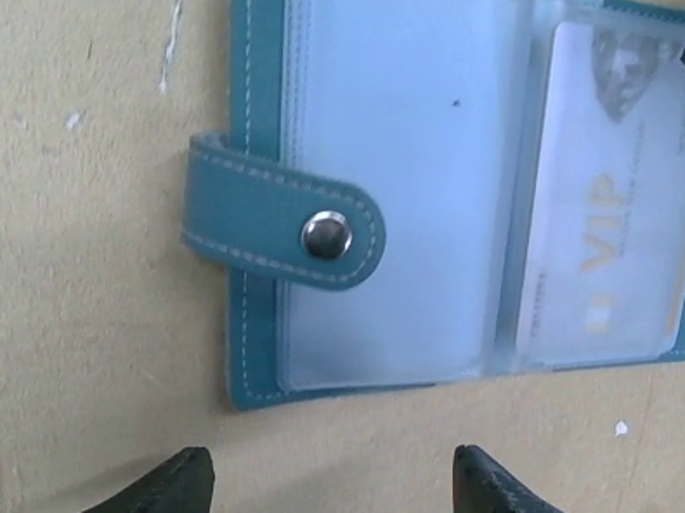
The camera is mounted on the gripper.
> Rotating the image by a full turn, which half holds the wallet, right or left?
Right.
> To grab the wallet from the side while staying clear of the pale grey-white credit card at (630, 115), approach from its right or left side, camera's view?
Left.
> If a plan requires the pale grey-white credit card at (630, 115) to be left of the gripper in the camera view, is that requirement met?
No.
